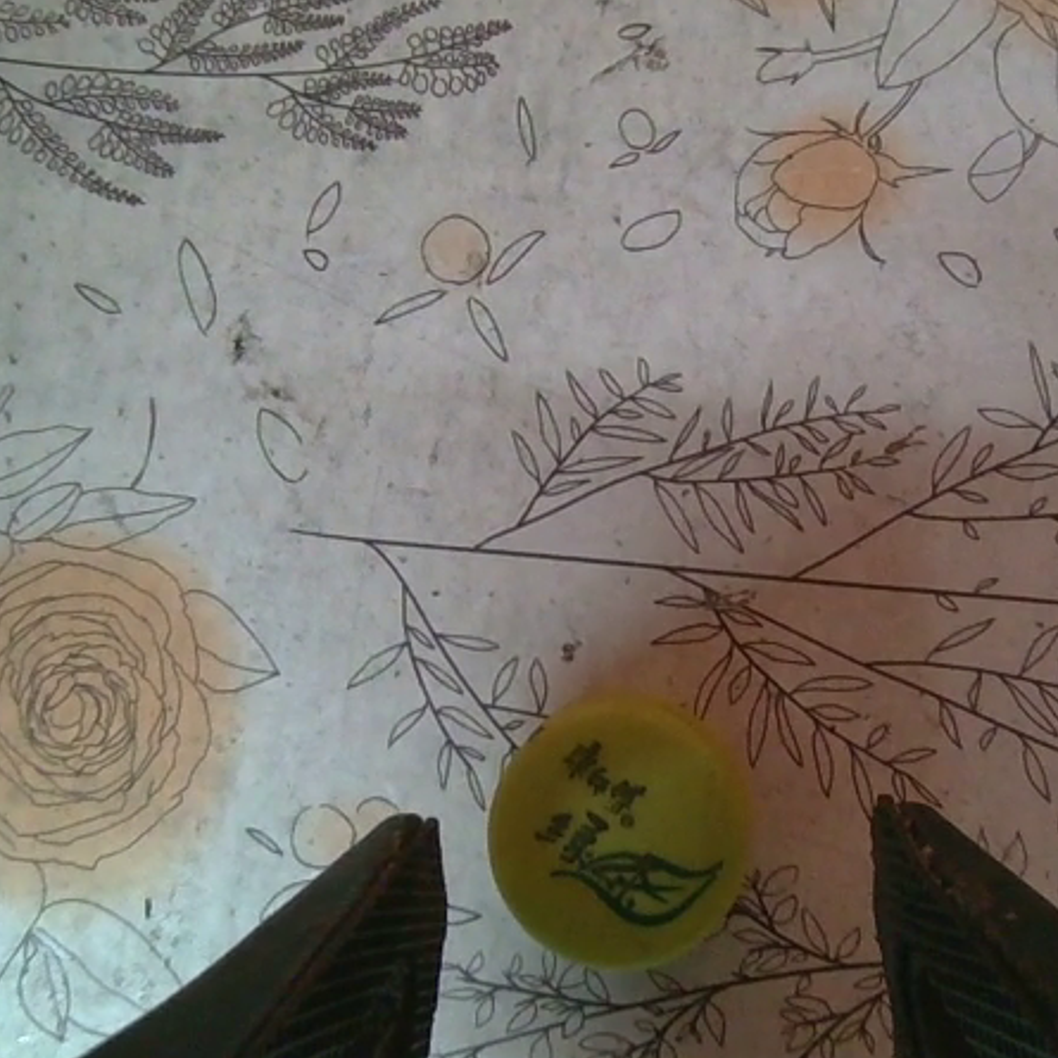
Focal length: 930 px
Input: Set the gripper width for the round yellow-green screw cap at 621,809: how wide is it?
Output: 2.9 centimeters
Input: How far does the camera sit from the round yellow-green screw cap at 621,809?
Output: 10.2 centimeters
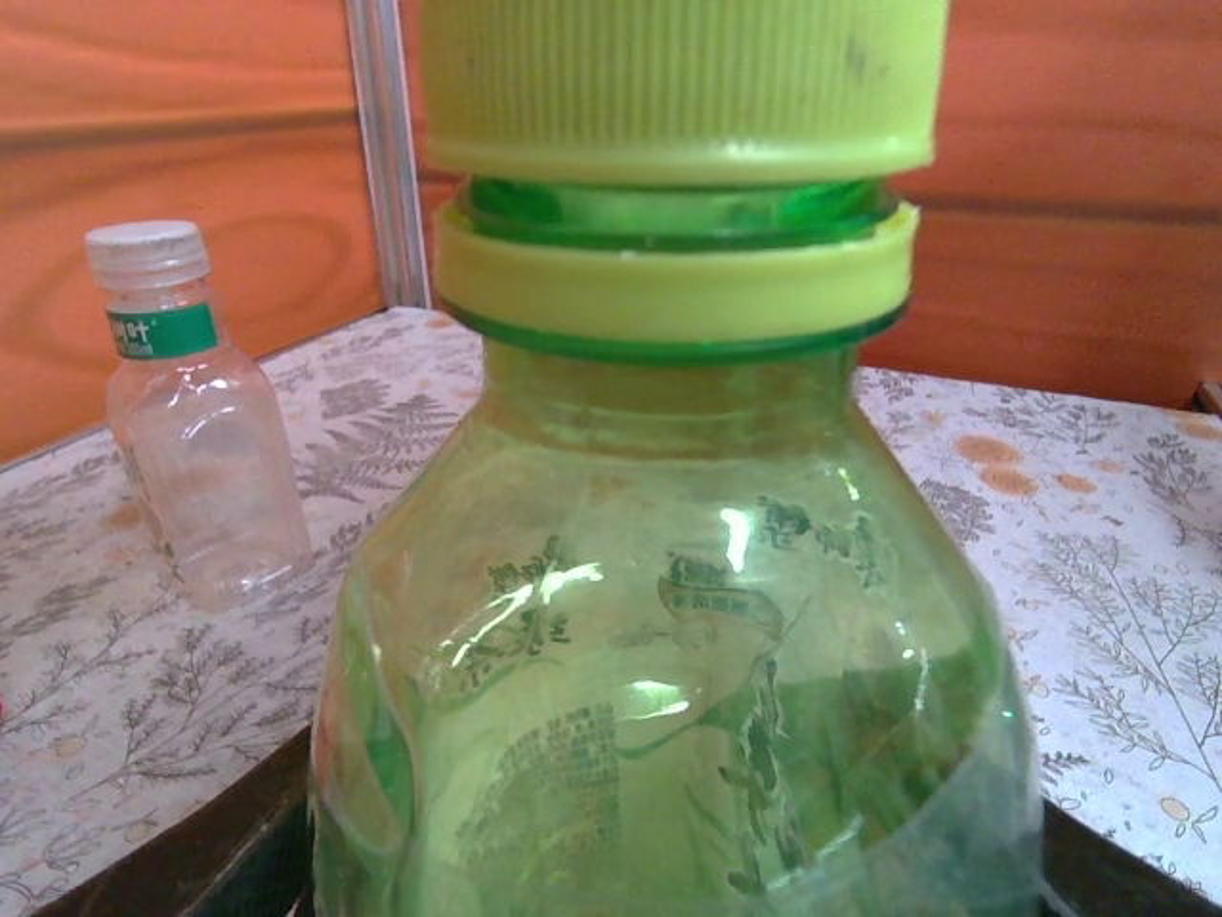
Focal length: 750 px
Input: How far does the camera sit from the white cap at 159,253?
Output: 27.7 centimeters
